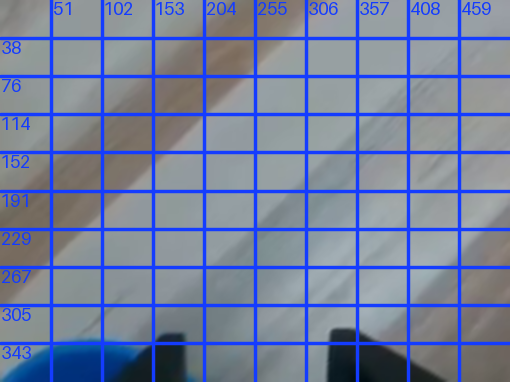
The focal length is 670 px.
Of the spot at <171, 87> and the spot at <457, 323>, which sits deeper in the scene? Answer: The spot at <171, 87>, I'd say.
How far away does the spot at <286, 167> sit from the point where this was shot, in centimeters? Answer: Estimated at 22.8 cm.
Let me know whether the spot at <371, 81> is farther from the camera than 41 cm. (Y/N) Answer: N
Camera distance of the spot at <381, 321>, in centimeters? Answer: 20.7 cm.
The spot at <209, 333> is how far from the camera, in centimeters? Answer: Looks like 21.8 cm.
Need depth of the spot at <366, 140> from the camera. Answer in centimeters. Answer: The camera is 22.4 cm from the spot at <366, 140>.
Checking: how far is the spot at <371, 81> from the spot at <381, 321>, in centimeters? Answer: I get 8.0 cm.
